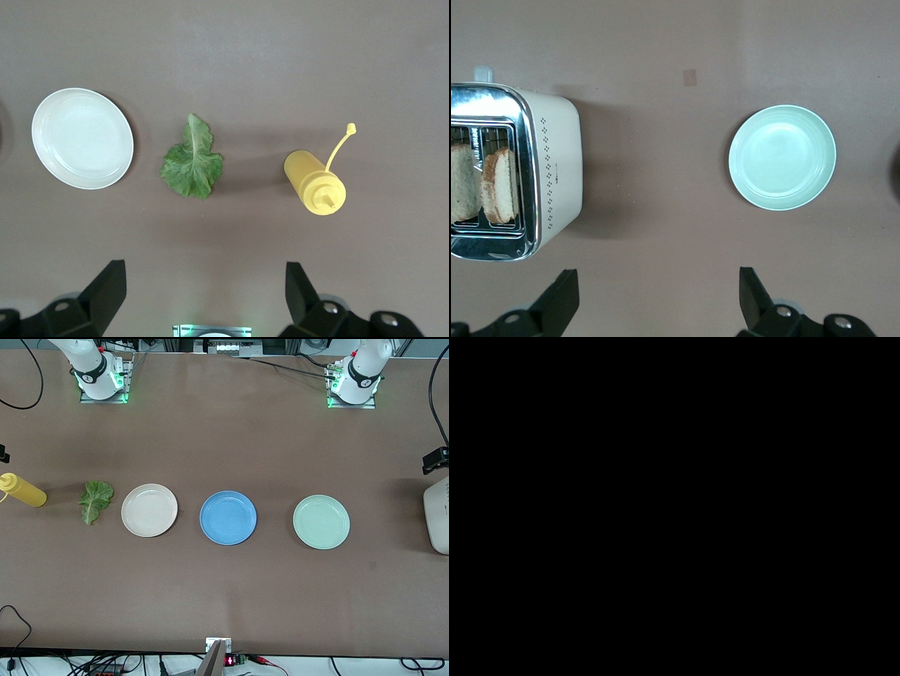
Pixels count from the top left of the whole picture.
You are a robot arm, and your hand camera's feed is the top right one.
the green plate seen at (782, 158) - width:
8 inches
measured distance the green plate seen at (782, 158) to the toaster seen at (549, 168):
16 inches
